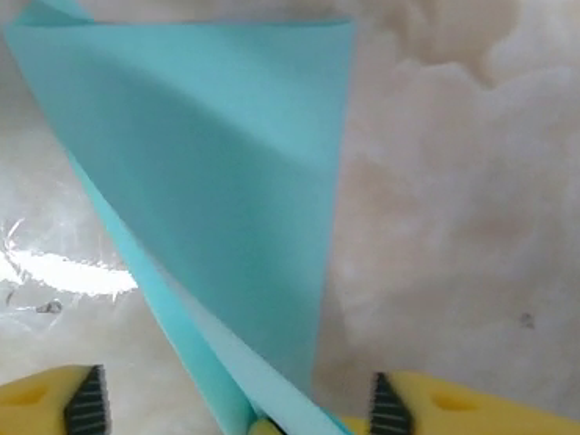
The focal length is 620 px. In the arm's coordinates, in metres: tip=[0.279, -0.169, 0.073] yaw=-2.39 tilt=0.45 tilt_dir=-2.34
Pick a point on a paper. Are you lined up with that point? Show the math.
Paper: at (198, 129)
Spot straight below the gripper: (124, 220)
Error right in the image ~ 0.018 m
Error up in the image ~ 0.020 m
Image right, in the arm's axes = (cos(yaw), sin(yaw)) = (cos(-2.39), sin(-2.39)) = (-0.731, -0.683)
Image up, in the arm's axes = (-sin(yaw), cos(yaw)) = (0.683, -0.731)
Move = error right * image right + error up * image up = 0.018 * (-0.731, -0.683) + 0.020 * (0.683, -0.731) = (0.001, -0.027) m
Goal = tip + move = (0.279, -0.169) + (0.001, -0.027) = (0.280, -0.196) m
Length of the move = sqrt(0.001**2 + (-0.027)**2) = 0.027 m
Lined up (within 0.02 m)? 0.027 >= 0.02, so no
